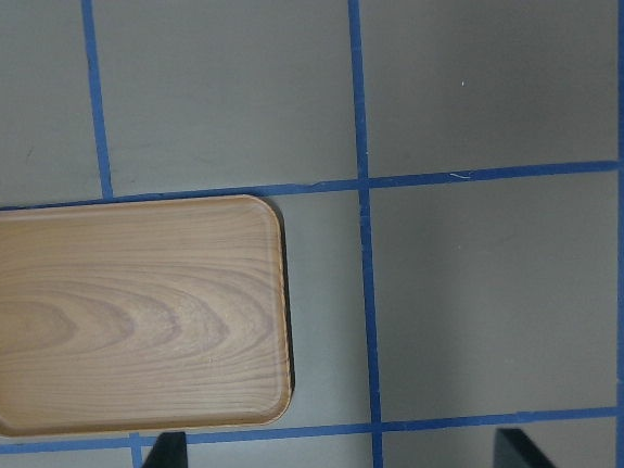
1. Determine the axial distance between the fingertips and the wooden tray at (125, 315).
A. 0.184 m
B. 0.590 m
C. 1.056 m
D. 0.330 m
D
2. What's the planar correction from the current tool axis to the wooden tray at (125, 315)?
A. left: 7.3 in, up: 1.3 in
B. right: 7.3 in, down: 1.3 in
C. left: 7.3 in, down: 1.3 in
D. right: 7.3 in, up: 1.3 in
C
